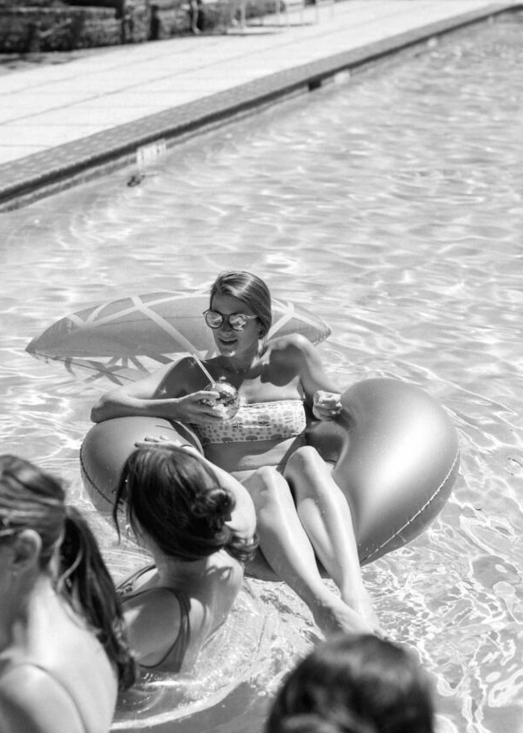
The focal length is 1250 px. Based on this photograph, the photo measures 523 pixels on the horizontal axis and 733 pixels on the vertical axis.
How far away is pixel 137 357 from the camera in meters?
5.08

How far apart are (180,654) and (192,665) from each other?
19 cm

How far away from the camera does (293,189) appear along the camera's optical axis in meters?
8.77

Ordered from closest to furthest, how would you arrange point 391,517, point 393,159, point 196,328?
point 391,517 → point 196,328 → point 393,159

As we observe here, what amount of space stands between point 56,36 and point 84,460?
11.6 metres

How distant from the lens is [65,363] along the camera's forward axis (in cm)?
513

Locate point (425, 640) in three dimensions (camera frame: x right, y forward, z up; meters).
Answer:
(0.44, 3.38, -0.74)

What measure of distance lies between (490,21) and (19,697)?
1924 cm

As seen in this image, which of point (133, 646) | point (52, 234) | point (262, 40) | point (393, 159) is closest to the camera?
point (133, 646)

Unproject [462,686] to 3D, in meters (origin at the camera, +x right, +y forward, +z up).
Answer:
(0.51, 3.18, -0.81)

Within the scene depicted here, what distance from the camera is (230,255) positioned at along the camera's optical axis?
7139mm

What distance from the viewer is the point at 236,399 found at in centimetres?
376

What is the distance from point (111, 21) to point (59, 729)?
1411cm

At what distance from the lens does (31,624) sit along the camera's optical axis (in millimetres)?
1901

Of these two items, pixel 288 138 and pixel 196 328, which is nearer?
pixel 196 328

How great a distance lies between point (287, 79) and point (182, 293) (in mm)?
7510

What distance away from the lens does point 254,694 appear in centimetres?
308

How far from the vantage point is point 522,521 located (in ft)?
13.5

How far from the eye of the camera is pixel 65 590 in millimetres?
2019

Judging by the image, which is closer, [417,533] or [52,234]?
[417,533]

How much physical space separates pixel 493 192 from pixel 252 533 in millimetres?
6092

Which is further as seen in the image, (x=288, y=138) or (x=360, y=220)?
(x=288, y=138)

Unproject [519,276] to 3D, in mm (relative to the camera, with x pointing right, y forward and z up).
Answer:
(1389, 6777, 483)
